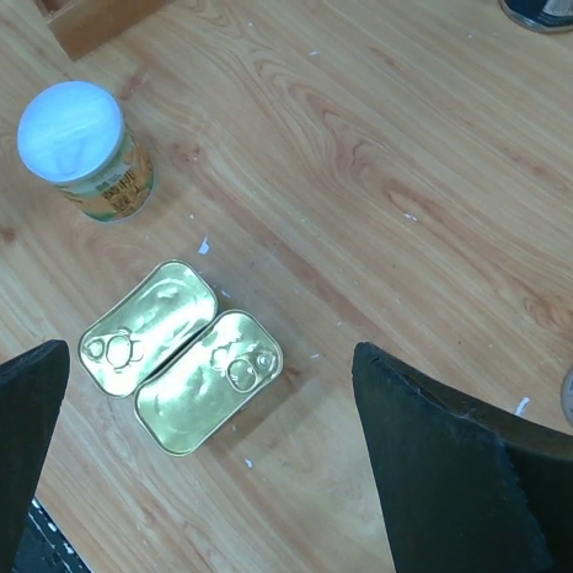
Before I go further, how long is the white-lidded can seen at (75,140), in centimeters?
10.7 centimeters

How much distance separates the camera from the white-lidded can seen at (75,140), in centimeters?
32.1 centimeters

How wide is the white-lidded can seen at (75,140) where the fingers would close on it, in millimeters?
68 millimeters

